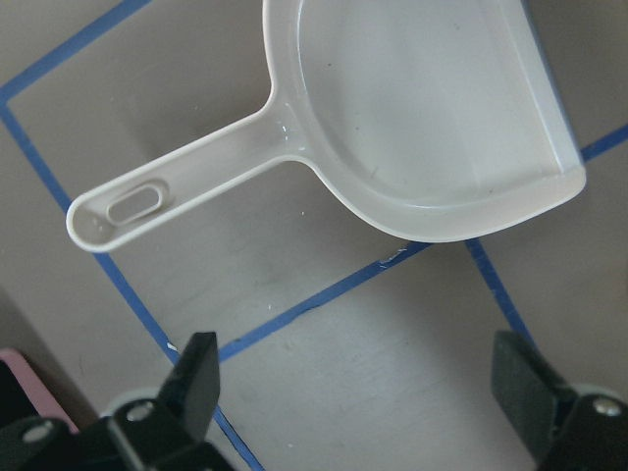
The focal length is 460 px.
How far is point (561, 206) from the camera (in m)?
0.332
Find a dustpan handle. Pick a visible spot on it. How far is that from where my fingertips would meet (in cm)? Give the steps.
Where the fingertips would meet: at (355, 345), depth ≈ 15.9 cm
Dustpan handle: at (116, 211), depth ≈ 26.6 cm
Ahead = object depth − fingertip depth = 26.6 − 15.9 = 10.7 cm
Right of the fingertips ≈ -13.1 cm
Down from the fingertips ≈ -5.2 cm
Distance = √(ahead² + right² + down²) = √(10.7² + (-13.1)² + (-5.2)²) = 17.7 cm
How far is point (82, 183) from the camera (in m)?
0.338
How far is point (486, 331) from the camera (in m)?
0.355
